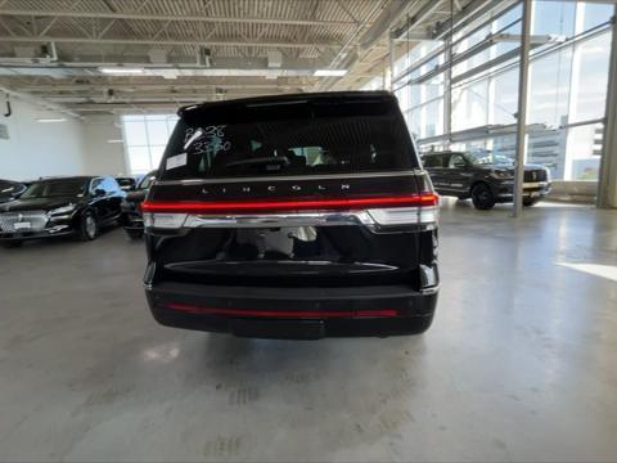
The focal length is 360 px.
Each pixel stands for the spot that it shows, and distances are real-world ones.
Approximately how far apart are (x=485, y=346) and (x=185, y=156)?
217 cm

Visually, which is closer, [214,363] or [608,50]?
[214,363]

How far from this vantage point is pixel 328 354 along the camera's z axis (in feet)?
7.63

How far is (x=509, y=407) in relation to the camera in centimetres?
176

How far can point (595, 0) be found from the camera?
760cm

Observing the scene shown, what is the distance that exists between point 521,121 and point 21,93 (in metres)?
17.7

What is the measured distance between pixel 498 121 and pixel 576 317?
11.3 meters

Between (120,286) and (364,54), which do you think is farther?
(364,54)

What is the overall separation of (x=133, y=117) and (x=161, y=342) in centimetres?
2356

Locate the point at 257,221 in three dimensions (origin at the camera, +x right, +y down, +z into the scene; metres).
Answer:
(-0.22, -0.04, 1.61)

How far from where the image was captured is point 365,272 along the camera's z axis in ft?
5.41

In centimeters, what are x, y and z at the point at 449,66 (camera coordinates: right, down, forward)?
(400, -468, 1018)

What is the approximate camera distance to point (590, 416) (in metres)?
1.67

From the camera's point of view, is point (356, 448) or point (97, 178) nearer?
point (356, 448)

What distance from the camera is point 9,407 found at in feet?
6.47

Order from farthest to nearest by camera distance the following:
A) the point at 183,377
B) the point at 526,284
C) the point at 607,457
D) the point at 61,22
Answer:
1. the point at 61,22
2. the point at 526,284
3. the point at 183,377
4. the point at 607,457

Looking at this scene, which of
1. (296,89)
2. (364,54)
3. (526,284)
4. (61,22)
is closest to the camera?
(526,284)

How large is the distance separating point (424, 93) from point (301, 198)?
16.0 meters

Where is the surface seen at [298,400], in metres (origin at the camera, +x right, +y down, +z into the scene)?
(-0.05, 0.88, 1.89)

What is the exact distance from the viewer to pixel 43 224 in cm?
608

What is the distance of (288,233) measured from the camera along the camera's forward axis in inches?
64.7

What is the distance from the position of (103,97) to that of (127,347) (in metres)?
17.8

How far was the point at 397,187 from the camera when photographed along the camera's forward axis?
157 centimetres
